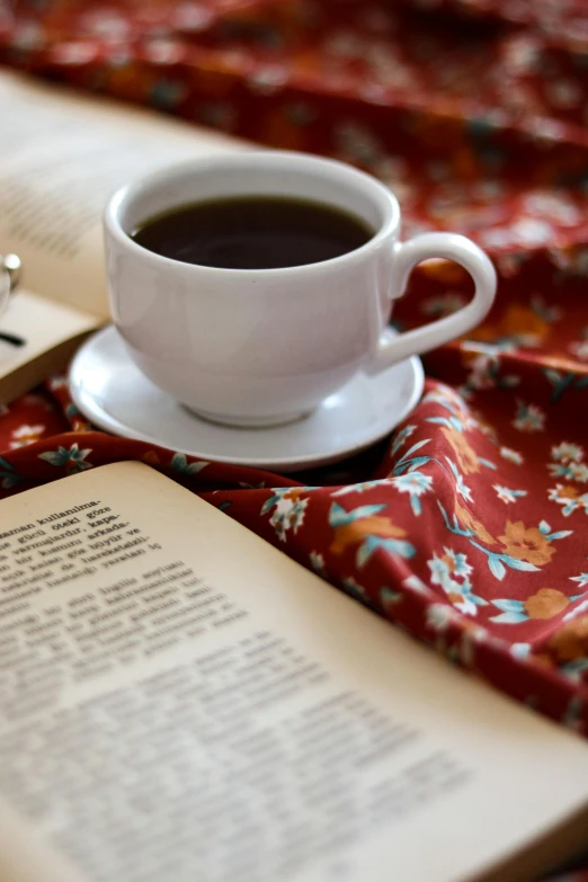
- Depth of the white saucer from the viewer? Tell me briefly.
- In this image, the depth of the white saucer is roughly 429 mm.
- How far is the cup handle from me, looking through this camera? Tell me briefly.
- The cup handle sits 438 mm from the camera.
- Which is farther away in this picture, pixel (527, 715) or pixel (276, 384)? Tell me briefly.
- For pixel (527, 715) versus pixel (276, 384), the deeper object is pixel (276, 384).
- I'd like the distance from the camera to the white teacup. Tell me briefly.
- In this image, the depth of the white teacup is roughly 400 mm.
- distance from camera to pixel (2, 593)? Tell me briefly.
- Looking through the camera, pixel (2, 593) is about 370 mm away.
- distance from camera to pixel (252, 329)? Tell me briefly.
- Pixel (252, 329) sits 404 mm from the camera.
